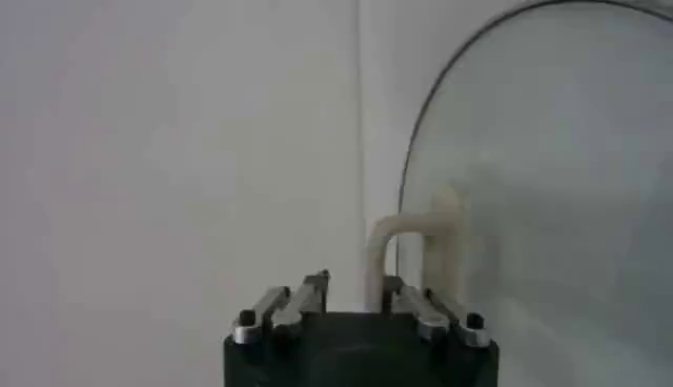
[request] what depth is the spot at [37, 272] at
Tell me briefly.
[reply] Its depth is about 446 mm.
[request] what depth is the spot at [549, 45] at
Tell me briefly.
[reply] Its depth is about 155 mm.
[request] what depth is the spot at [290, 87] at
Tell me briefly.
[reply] Its depth is about 459 mm.
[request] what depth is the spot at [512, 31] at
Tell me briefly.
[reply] Its depth is about 176 mm.
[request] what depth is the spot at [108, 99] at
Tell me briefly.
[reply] Its depth is about 425 mm.
